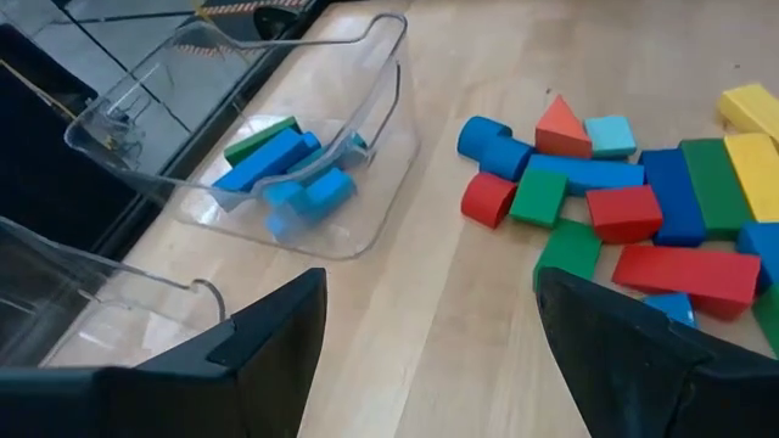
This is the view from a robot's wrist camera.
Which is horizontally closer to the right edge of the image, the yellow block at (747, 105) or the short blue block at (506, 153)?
the yellow block
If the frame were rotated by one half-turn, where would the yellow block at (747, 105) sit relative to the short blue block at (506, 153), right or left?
left
